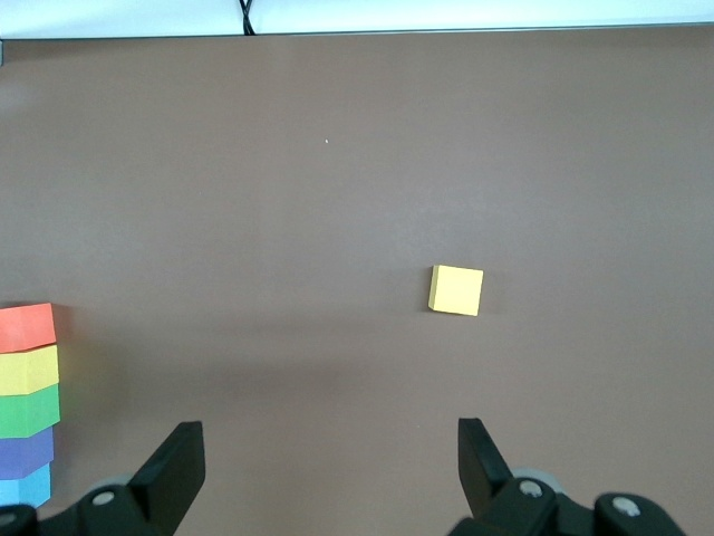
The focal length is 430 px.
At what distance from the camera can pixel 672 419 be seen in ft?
2.081

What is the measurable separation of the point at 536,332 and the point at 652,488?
0.290 meters

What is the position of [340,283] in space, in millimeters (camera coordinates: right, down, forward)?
(-28, 20, 652)

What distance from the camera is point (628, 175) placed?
632 millimetres

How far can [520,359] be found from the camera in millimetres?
643

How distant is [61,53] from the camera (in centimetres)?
66.2

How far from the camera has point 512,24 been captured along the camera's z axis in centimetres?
63.1

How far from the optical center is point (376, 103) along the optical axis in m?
0.645

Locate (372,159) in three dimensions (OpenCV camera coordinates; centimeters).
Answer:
(1.9, -16.6, 64.7)

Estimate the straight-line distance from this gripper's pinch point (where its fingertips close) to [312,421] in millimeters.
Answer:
526

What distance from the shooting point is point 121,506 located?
100 mm

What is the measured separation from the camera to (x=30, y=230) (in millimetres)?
669

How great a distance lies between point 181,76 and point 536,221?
0.580 metres

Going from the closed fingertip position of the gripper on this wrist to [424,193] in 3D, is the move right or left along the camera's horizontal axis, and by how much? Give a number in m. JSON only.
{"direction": "right", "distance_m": 0.108}

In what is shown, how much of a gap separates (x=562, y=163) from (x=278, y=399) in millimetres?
554

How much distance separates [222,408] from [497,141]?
58.0 centimetres

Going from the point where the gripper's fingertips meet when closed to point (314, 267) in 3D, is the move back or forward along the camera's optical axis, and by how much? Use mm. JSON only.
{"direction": "forward", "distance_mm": 490}

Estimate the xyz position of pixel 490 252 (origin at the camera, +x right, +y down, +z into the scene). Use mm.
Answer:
(194, -25, 642)

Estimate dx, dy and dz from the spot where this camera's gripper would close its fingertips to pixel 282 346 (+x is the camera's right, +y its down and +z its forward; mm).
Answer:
(-106, 57, 493)

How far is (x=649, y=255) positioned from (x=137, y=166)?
2.570 feet

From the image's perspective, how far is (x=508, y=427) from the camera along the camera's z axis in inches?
25.39

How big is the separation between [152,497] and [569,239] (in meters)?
0.647
